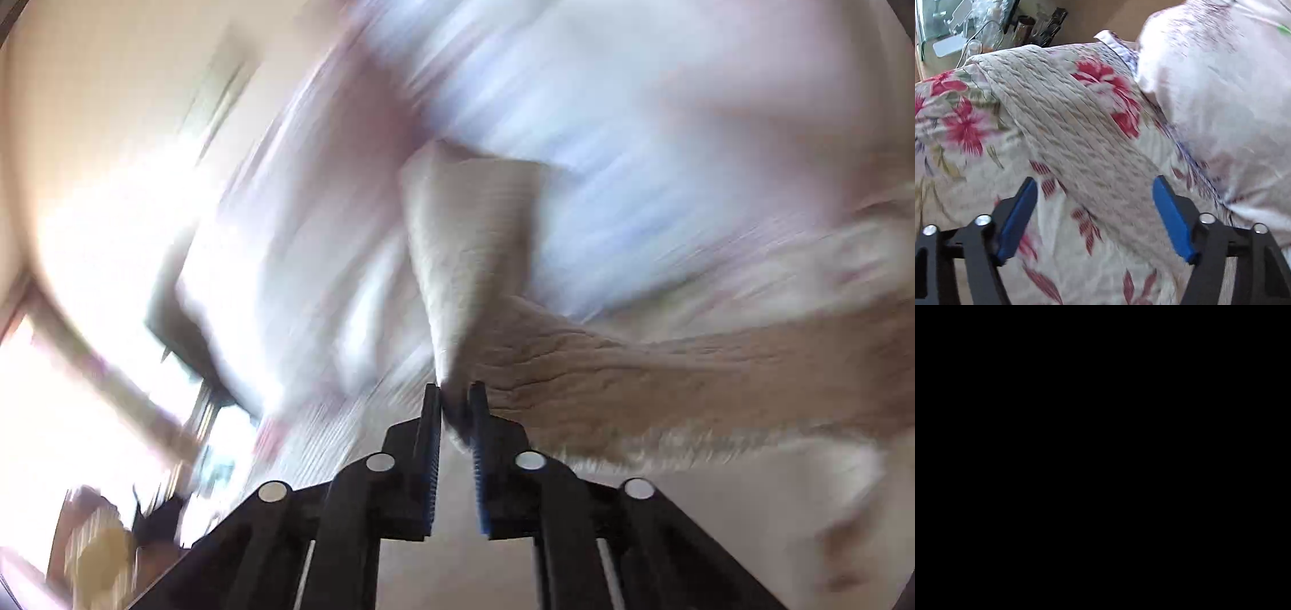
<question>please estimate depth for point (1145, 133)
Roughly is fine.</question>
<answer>0.28 m</answer>
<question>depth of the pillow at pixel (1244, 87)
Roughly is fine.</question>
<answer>0.21 m</answer>
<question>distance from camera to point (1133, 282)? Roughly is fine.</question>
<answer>0.18 m</answer>
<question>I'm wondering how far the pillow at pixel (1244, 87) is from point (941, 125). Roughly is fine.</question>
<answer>0.34 m</answer>
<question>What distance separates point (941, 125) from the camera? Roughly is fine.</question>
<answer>0.13 m</answer>
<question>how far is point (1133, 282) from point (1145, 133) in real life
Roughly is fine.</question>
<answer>0.20 m</answer>
